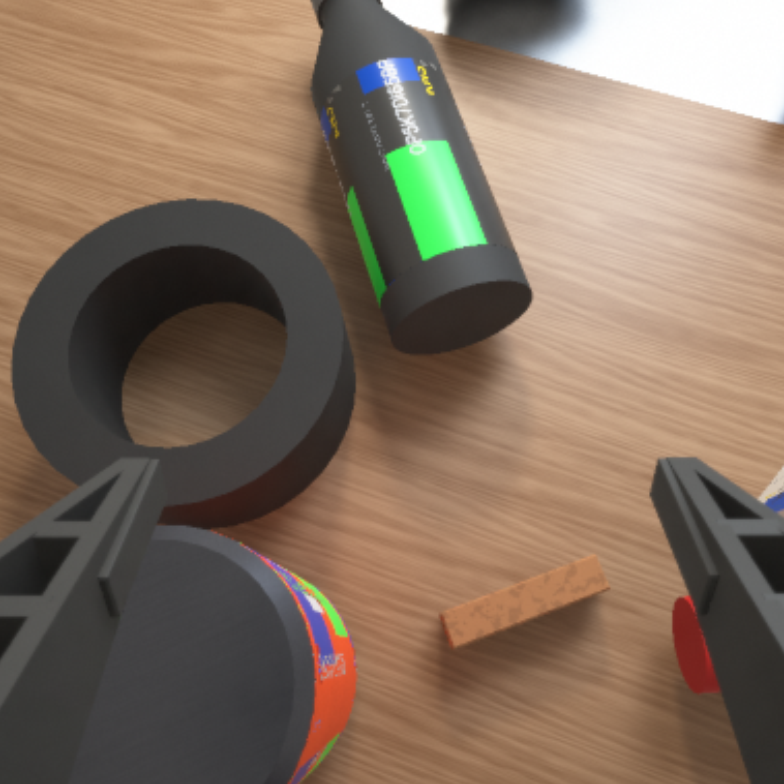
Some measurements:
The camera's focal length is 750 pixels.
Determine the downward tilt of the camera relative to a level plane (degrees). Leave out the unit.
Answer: 71
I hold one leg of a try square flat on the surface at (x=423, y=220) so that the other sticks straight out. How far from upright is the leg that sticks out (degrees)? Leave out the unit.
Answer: 12
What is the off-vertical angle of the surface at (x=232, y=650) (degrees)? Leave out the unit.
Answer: 90
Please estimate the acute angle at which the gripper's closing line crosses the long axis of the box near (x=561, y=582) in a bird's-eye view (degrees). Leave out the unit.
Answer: 20
